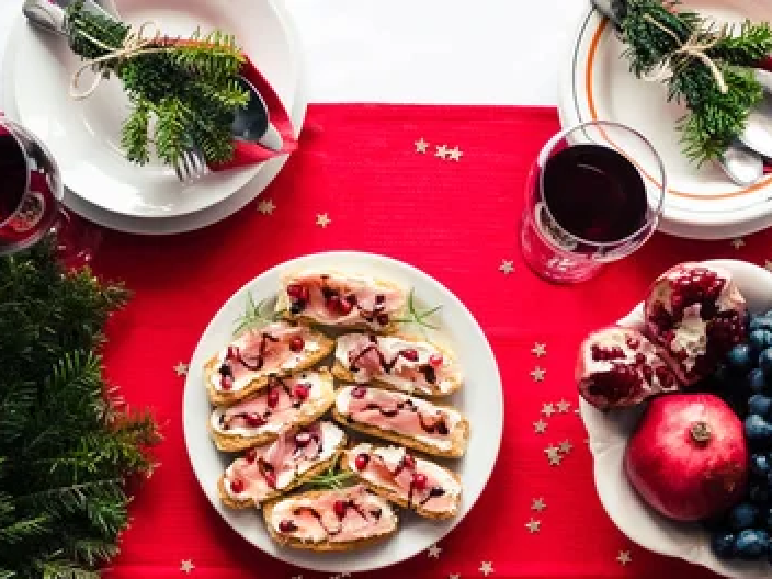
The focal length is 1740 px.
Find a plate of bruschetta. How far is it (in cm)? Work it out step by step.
Pixel: (343, 411)
Edges: (253, 542), (435, 279)
Size in pixels = √((435 − 253)² + (542 − 279)²) = 320 px
True size ≈ 25.6 cm
Distance from the camera = focal length × true size ÷ size in pixels = 1740 × 25.6 ÷ 320 = 139.2 cm
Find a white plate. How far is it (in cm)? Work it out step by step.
Pixel: (466, 400)
Edges: (189, 457), (498, 376)
Size in pixels = √((498 − 189)² + (457 − 376)²) = 319 px
True size ≈ 25.8 cm
Distance from the camera = focal length × true size ÷ size in pixels = 1740 × 25.8 ÷ 319 = 140.7 cm
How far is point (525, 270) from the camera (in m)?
1.444
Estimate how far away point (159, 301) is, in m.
1.434
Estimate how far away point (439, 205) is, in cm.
144.6
